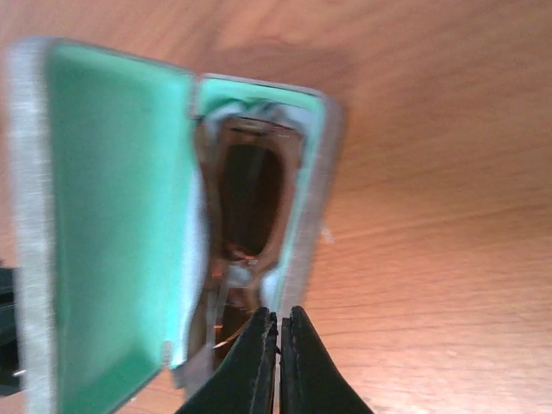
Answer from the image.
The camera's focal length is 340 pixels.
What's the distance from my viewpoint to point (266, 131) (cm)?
13.2 centimeters

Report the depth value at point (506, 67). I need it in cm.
9.8 centimeters

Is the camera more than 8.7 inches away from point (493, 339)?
no

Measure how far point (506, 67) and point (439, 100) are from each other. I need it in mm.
19 millimeters

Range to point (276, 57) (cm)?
14.2 centimeters

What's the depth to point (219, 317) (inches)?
6.1 inches

